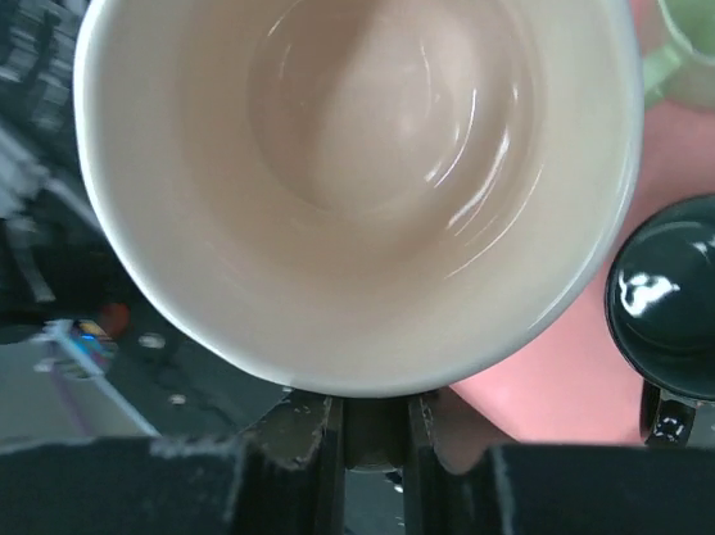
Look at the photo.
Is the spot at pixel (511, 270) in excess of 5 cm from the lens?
Yep
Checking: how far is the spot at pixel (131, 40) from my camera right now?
8.9 cm
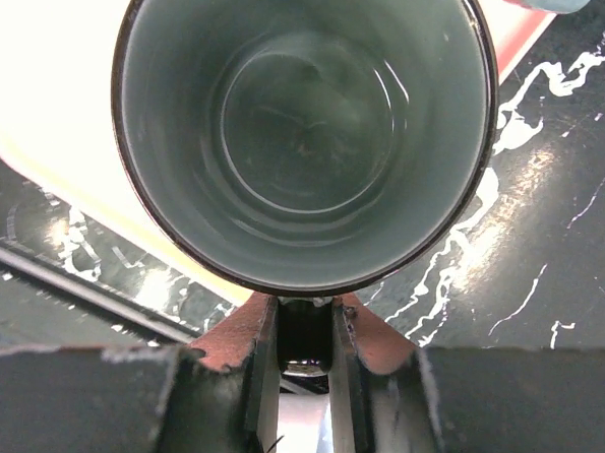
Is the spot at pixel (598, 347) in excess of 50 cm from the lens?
Nope
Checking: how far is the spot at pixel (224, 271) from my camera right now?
10.1 cm
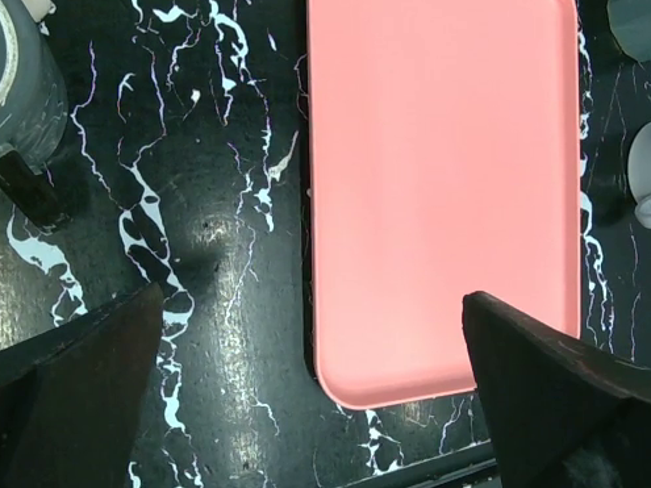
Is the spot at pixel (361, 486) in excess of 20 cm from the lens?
Yep
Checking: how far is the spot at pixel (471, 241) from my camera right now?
37.1 cm
